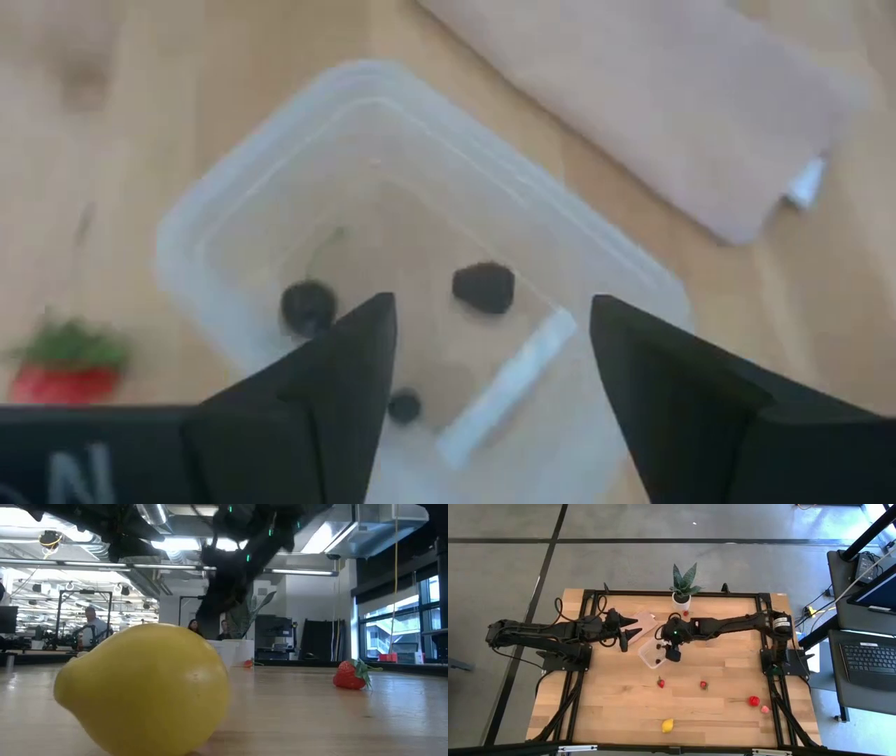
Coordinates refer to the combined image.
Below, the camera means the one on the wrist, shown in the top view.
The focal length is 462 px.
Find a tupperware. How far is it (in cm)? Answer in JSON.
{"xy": [420, 252], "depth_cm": 21.6}
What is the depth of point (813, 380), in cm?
20.7
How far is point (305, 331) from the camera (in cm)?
19.5
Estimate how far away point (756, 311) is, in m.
0.22
